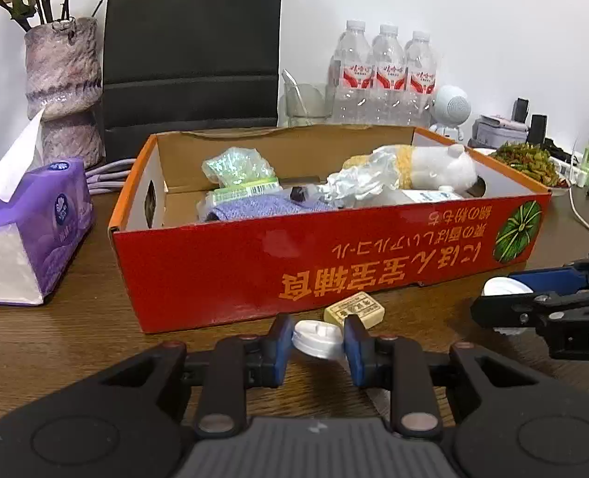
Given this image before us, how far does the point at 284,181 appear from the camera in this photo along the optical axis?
0.40m

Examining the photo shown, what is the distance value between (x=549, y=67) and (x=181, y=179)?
0.86 m

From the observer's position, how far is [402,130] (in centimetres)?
41.9

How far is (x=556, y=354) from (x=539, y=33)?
2.757 ft

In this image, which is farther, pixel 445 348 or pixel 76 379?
pixel 445 348

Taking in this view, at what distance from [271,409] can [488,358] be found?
11.1 cm

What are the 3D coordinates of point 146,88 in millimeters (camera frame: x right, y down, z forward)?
(-211, -209, 423)

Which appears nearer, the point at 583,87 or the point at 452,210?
the point at 452,210

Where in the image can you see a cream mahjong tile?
(354, 308)

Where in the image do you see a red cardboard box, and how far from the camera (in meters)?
[320, 260], 0.200 meters

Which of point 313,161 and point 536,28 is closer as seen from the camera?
point 313,161

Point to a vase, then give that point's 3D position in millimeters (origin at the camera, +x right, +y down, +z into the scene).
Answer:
(62, 88), at (-343, -216, 387)

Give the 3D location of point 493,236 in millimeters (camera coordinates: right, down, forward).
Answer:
(153, -2, 237)

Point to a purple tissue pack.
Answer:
(19, 232)

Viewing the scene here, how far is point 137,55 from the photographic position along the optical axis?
39.9 centimetres

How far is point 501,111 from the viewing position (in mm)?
658

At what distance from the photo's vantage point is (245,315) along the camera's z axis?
20.6cm

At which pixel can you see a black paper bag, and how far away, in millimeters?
(193,46), 413 millimeters

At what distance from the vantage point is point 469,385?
2.81 inches

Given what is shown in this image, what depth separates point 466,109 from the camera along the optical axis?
1.868 ft

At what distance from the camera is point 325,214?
0.18 meters

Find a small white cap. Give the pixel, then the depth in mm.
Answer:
[316,335], 145 mm

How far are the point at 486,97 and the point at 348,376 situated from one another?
0.72m
